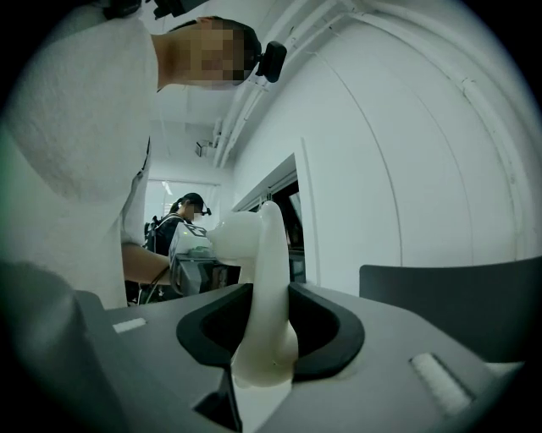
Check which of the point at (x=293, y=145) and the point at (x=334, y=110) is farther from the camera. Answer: point at (x=293, y=145)
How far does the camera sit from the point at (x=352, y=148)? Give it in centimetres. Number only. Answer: 55.2
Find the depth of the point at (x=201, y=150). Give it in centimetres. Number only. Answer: 227.4
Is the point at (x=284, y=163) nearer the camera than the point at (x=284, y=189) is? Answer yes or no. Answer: yes
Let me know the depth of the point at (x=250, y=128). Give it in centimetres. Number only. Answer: 194.7
